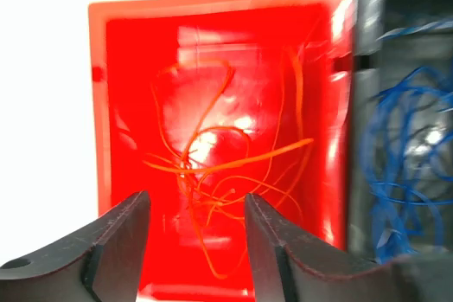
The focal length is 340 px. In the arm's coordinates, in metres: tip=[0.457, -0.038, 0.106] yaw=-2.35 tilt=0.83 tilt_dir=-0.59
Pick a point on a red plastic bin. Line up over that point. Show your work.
Red plastic bin: pixel (245, 30)
Going straight down, the gripper lands at: (227, 174)
Error right in the picture ~ 0.018 m
Error up in the picture ~ 0.081 m
Picture right, in the arm's axes = (cos(yaw), sin(yaw)) = (cos(-2.35), sin(-2.35)) = (-0.703, -0.711)
Picture up, in the arm's axes = (-sin(yaw), cos(yaw)) = (0.711, -0.703)
Move = error right * picture right + error up * picture up = 0.018 * (-0.703, -0.711) + 0.081 * (0.711, -0.703) = (0.045, -0.070) m
Goal = tip + move = (0.457, -0.038) + (0.045, -0.070) = (0.502, -0.108) m
Distance to move = sqrt(0.045**2 + (-0.070)**2) = 0.083 m
Lined up before moving (within 0.02 m)? 0.083 >= 0.02, so no
